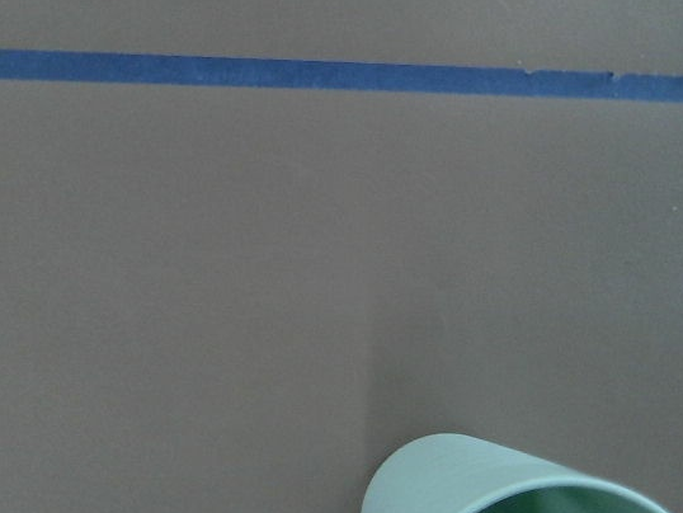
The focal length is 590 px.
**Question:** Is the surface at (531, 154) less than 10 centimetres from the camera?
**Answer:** nope

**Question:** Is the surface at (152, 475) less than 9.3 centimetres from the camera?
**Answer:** nope

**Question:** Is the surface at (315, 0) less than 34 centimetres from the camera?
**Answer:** yep

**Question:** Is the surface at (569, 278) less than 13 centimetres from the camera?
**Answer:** nope

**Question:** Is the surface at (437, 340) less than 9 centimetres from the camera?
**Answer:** nope

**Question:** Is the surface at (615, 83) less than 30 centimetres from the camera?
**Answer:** yep

